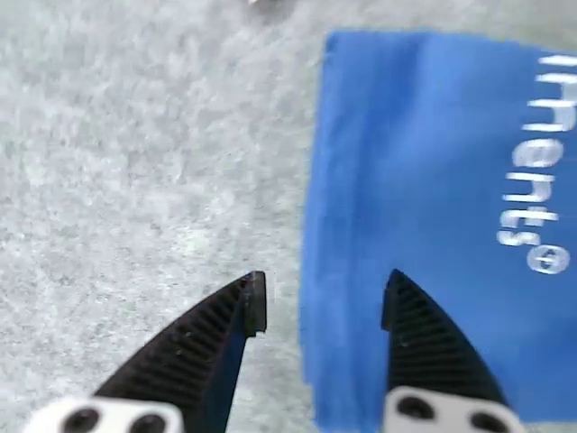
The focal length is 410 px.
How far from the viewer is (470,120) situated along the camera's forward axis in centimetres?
15.7

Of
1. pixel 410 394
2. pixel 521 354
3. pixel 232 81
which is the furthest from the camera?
pixel 521 354

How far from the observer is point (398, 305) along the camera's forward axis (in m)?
0.111

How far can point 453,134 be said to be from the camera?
0.158 m

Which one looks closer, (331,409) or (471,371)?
(471,371)

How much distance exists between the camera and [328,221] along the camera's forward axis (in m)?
0.167

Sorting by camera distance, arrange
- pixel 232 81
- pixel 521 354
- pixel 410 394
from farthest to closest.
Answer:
pixel 521 354
pixel 232 81
pixel 410 394

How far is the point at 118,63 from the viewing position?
15.7 centimetres

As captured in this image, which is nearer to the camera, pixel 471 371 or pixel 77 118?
pixel 471 371

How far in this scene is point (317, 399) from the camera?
0.186 meters

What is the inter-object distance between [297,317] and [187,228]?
0.061 metres

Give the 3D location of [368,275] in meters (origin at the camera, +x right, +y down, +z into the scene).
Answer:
(0.037, 0.026, 0.171)

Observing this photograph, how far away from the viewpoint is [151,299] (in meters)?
0.178

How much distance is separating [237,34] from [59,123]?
0.078 metres

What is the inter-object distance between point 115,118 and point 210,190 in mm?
46

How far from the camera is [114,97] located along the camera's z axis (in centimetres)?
16.0

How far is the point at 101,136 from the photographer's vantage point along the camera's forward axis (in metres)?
0.163

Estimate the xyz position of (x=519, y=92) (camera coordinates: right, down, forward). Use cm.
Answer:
(9.0, -4.5, 15.4)

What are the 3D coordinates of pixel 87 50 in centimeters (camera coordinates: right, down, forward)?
(-7.3, -6.2, 15.6)

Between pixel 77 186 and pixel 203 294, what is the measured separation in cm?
6.8

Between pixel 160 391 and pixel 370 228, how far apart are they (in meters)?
0.109

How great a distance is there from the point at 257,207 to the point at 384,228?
5.3cm

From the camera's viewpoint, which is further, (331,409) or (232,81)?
(331,409)
